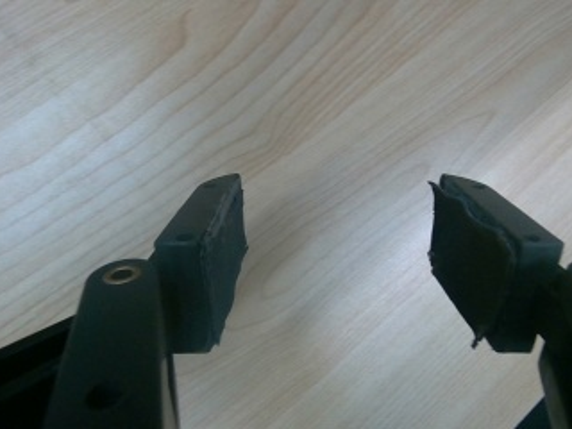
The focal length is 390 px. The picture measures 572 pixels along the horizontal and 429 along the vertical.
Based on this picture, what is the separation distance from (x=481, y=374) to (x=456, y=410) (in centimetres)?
2.1

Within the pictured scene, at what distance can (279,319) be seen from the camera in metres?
0.18

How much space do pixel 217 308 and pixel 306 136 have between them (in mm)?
120

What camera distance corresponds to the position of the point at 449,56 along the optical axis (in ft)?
0.66

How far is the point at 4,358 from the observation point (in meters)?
0.07

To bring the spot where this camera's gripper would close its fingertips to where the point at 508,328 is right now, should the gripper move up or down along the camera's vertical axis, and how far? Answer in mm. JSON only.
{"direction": "down", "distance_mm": 29}

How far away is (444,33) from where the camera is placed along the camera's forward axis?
0.20 m

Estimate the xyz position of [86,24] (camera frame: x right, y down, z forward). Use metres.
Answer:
(-0.092, -0.089, 0.186)

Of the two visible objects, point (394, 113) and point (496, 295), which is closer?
point (496, 295)

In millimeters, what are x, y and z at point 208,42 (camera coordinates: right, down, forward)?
(-37, -83, 190)

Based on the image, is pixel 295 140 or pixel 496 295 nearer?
pixel 496 295

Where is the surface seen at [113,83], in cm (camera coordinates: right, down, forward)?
(-7.9, -6.1, 18.4)

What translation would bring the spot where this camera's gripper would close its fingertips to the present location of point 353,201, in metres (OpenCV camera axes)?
(0.020, -0.002, 0.080)

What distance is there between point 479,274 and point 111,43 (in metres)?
0.19

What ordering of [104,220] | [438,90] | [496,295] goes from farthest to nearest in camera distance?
[438,90] → [104,220] → [496,295]

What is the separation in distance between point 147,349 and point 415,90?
0.18m

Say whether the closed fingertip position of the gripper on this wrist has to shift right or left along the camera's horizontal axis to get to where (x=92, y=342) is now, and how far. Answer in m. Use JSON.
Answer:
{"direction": "left", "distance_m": 0.042}

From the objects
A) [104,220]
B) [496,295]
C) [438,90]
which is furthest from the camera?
[438,90]

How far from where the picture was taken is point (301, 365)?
6.95 inches

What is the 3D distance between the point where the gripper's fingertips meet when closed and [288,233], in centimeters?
7.8

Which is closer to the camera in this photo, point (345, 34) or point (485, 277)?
point (485, 277)

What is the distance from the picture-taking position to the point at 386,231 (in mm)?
187

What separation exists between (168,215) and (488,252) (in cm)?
13.8

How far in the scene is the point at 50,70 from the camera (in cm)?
18.3

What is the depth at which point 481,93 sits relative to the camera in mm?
199

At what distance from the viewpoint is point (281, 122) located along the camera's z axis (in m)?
0.19
